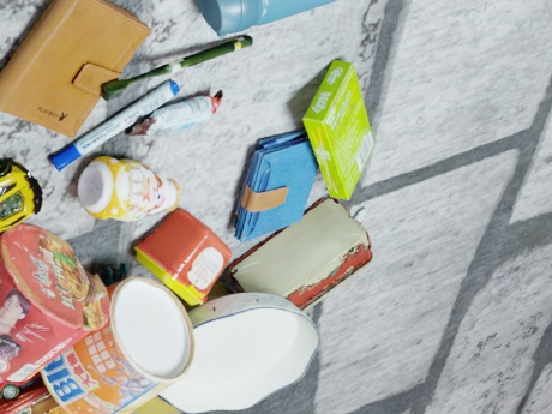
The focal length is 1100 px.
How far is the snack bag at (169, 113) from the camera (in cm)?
111.1
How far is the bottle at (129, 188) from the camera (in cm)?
112.3
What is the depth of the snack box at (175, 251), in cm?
123.7
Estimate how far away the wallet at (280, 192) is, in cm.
127.6
